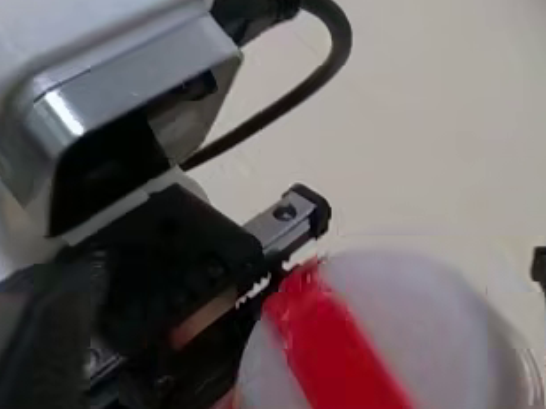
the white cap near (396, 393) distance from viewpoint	10 centimetres
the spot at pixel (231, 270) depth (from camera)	15 centimetres
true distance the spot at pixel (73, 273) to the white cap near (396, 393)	5 centimetres
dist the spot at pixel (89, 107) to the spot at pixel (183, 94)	2 centimetres
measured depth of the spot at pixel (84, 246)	15 centimetres
